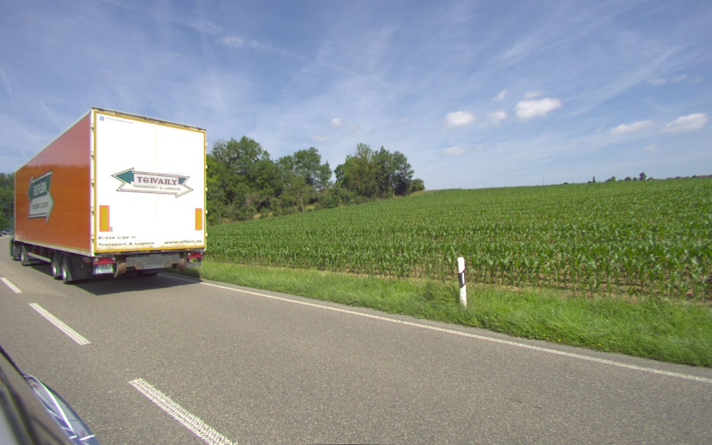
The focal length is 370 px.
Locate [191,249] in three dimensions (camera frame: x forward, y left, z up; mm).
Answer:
(7884, 3379, -585)

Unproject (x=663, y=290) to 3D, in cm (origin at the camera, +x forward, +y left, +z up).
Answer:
(792, -670, -143)

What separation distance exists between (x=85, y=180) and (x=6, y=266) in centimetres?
1184

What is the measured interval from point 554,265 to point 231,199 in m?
8.09

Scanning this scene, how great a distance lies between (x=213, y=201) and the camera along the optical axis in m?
8.24

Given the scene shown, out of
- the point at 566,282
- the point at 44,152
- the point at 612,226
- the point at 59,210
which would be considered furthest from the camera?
the point at 612,226

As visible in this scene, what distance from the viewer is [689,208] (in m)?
19.0

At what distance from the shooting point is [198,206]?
26.2 ft

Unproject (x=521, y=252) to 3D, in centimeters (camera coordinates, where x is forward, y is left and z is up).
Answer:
(1128, -521, -93)

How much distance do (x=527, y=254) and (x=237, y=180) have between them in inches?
320

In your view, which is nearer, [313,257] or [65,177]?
[65,177]

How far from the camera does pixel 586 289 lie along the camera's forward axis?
7865 mm

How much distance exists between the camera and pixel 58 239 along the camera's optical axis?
33.3 feet

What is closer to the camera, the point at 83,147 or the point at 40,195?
the point at 83,147

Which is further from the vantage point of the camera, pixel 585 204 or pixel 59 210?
pixel 585 204

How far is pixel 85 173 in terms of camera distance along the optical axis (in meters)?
8.14

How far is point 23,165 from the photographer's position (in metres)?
14.6

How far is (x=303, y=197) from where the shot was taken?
78825 mm

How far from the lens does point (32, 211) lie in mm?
13166

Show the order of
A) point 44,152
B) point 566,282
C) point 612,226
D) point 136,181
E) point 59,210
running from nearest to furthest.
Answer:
point 136,181, point 566,282, point 59,210, point 44,152, point 612,226

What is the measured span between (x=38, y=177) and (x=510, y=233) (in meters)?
18.4

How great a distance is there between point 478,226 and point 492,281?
13290mm

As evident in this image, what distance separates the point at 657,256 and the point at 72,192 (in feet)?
46.5
